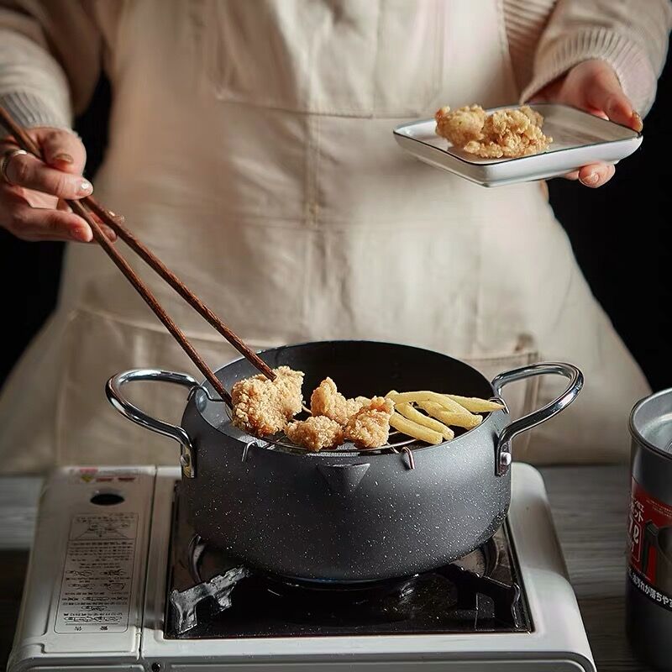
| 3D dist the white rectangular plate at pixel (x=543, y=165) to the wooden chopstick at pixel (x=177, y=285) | 0.28 meters. |
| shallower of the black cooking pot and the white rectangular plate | The black cooking pot. |
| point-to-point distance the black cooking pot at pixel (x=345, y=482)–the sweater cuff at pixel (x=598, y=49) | 0.57 meters. |
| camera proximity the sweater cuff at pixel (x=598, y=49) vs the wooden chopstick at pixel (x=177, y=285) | The wooden chopstick. |
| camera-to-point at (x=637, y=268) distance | 1.83 meters. |
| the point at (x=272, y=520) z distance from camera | 0.98 meters. |
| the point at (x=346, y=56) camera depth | 1.39 meters. |
